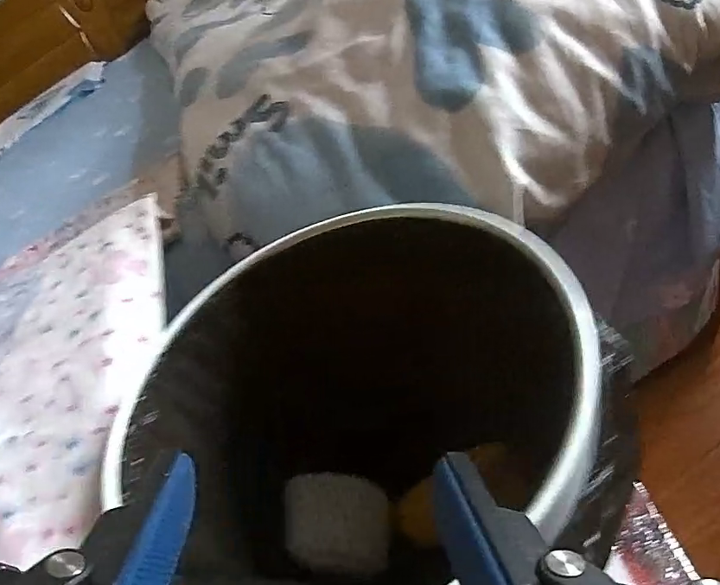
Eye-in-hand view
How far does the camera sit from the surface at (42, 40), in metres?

1.82

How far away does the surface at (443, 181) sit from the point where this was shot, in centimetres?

34

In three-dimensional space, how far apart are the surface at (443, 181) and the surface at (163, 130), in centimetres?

71

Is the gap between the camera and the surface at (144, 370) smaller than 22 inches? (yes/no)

Yes

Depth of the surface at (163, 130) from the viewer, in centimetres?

89

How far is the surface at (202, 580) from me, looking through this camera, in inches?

7

